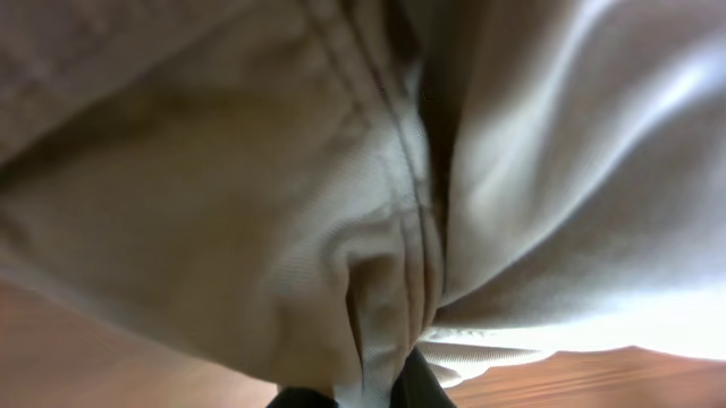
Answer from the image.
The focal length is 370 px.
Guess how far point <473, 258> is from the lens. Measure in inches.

4 in

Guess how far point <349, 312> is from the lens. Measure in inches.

3 in

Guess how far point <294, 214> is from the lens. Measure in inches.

3 in

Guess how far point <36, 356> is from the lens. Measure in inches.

4 in

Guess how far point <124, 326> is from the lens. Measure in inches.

4 in

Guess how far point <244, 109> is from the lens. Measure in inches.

3 in

